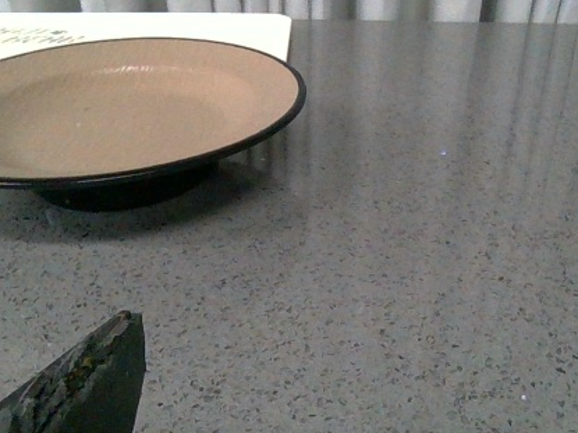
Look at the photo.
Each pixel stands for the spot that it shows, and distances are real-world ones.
Query: Quick check: how far is the spot at pixel (x=0, y=249) from the spot at pixel (x=340, y=283)?
Result: 0.164 m
Query: How far is the spot at pixel (x=400, y=64) from me, looking through this camera?
Result: 0.536 m
Query: Can you tell how far the spot at pixel (x=77, y=419) is from the camera?
Result: 0.078 m
Query: How far is the spot at pixel (x=474, y=421) from where the picture was taken?
Result: 0.183 m
Query: Less than 0.59 m between the lens and the spot at pixel (x=340, y=283)? Reply YES or NO.
Result: YES
Query: Could you work out the distance between the spot at pixel (x=461, y=173) and the spot at pixel (x=474, y=421)?
Result: 0.188 m
Query: Depth-wise, which is further back, the spot at pixel (x=88, y=384) or the spot at pixel (x=461, y=173)?
Result: The spot at pixel (x=461, y=173)
